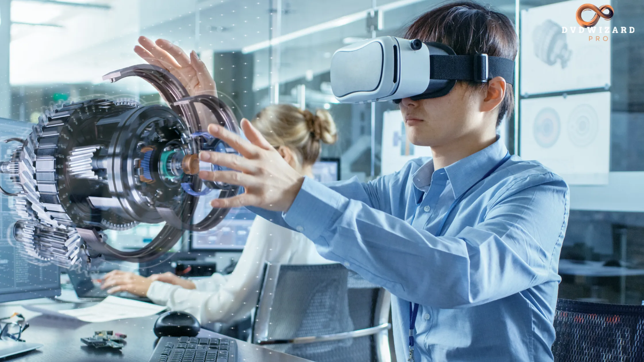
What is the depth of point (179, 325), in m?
0.981
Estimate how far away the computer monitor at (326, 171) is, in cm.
326.0
